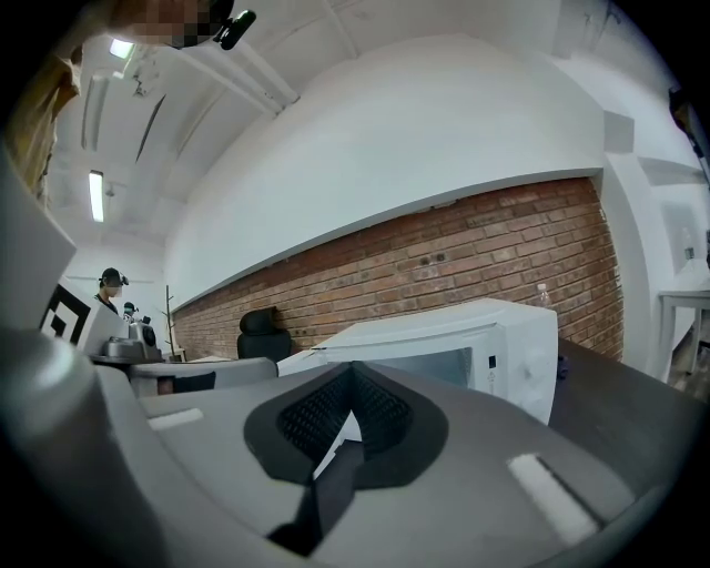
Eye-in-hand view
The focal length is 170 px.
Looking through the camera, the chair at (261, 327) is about ninety-seven centimetres away.
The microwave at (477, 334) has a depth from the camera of twenty-three centimetres.
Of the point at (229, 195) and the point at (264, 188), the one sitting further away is the point at (229, 195).
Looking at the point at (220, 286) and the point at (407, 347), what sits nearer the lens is the point at (407, 347).
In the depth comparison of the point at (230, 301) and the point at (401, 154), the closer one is the point at (401, 154).
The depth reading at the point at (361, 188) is seventy-one centimetres.
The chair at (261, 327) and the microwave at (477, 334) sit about one hundred eleven centimetres from each other.
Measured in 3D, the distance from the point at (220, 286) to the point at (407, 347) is one hundred sixty-four centimetres.
